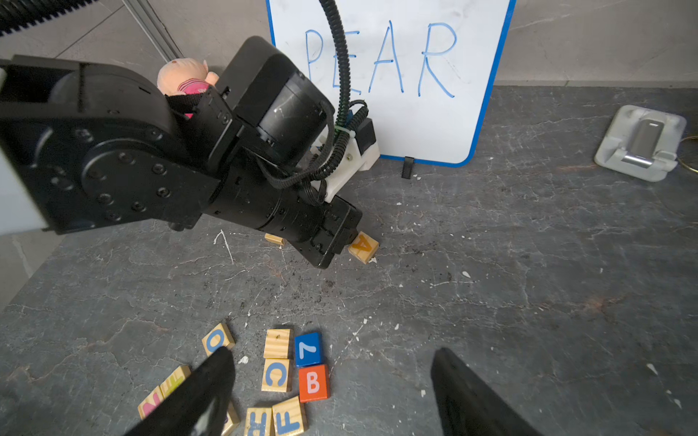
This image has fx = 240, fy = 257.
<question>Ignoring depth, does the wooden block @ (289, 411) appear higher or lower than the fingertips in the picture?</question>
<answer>The wooden block @ (289, 411) is lower in the picture.</answer>
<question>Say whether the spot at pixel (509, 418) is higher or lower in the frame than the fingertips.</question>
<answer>The spot at pixel (509, 418) is lower in the frame.</answer>
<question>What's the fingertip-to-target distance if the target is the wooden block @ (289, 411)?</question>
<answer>My estimate: 21.3 centimeters.</answer>
